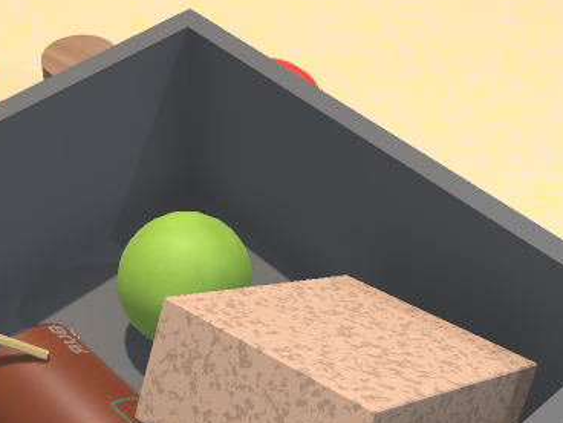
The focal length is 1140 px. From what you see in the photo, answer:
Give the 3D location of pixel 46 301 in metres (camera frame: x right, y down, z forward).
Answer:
(-0.128, 0.049, 0.611)

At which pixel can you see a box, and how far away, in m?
(329, 399), 0.417 m

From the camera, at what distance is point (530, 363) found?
50.9 cm

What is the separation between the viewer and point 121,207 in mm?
642

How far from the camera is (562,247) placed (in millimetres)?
492

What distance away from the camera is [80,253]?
0.64 meters

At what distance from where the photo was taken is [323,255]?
610 mm

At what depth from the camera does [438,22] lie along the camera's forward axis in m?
0.83

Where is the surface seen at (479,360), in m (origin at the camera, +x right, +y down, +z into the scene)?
(0.084, 0.064, 0.494)

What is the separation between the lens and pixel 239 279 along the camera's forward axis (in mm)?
563

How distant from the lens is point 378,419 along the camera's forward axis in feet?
1.34
